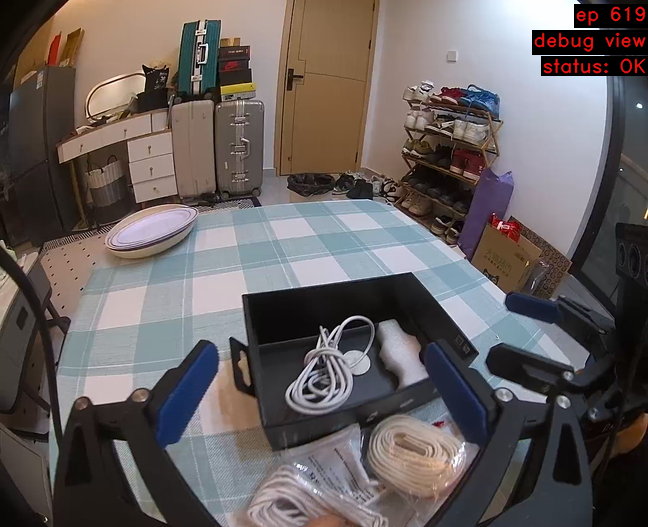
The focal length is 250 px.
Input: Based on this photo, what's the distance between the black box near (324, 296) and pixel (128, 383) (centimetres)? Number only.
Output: 23.0
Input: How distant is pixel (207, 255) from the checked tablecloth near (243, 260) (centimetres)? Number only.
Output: 6.4
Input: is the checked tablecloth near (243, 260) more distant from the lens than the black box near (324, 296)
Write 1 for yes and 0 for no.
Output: 1
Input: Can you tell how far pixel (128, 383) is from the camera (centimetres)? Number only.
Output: 17.8
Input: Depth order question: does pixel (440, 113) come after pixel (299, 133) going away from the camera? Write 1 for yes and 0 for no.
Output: 0
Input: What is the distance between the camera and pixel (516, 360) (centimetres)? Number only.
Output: 9.3
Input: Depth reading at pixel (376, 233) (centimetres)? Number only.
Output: 48.9
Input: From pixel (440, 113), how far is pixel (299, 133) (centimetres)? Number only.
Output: 130.4
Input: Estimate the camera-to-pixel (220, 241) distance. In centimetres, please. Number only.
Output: 41.4
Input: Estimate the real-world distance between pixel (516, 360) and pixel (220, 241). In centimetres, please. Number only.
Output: 43.7
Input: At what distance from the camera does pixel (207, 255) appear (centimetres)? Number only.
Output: 37.6
